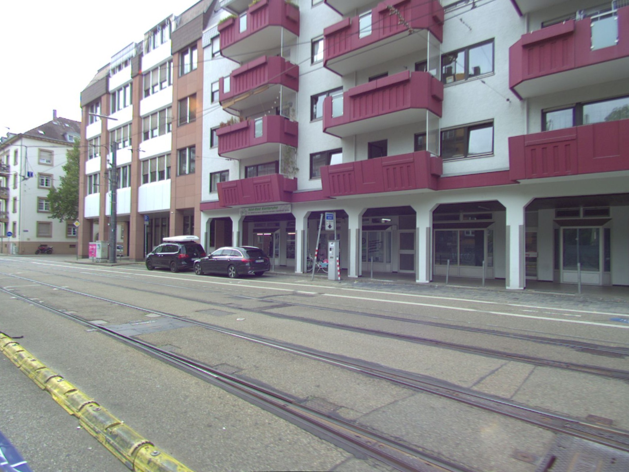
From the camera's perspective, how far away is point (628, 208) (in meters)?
14.7

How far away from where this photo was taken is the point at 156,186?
2841 centimetres

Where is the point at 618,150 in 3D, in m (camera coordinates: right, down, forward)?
(7.95, -2.16, 10.60)

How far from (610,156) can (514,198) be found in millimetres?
3007

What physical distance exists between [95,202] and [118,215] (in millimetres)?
4906

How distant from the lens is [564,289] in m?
12.5

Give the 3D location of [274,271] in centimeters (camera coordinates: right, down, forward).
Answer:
(-211, 181, 2055)

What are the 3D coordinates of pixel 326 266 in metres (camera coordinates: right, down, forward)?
(0.58, 1.45, 19.23)

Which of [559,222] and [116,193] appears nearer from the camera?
[559,222]

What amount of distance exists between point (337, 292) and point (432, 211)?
5.42 m

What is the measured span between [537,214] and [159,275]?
59.4 feet

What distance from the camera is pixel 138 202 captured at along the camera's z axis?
3007 cm

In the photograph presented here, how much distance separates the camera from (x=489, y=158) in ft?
45.4

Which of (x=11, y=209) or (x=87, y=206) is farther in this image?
(x=11, y=209)

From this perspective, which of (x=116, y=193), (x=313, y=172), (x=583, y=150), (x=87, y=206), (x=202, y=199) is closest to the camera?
(x=583, y=150)

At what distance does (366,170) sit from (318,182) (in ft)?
12.5

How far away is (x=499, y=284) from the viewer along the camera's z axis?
14.1 metres

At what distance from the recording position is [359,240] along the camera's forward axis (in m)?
17.3

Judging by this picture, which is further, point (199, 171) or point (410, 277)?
point (199, 171)

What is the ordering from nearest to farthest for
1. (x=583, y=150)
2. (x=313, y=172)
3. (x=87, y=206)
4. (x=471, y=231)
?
(x=583, y=150)
(x=471, y=231)
(x=313, y=172)
(x=87, y=206)

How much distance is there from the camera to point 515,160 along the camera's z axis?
39.8ft

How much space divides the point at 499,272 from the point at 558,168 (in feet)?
22.4

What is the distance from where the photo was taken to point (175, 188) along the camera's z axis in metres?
26.6
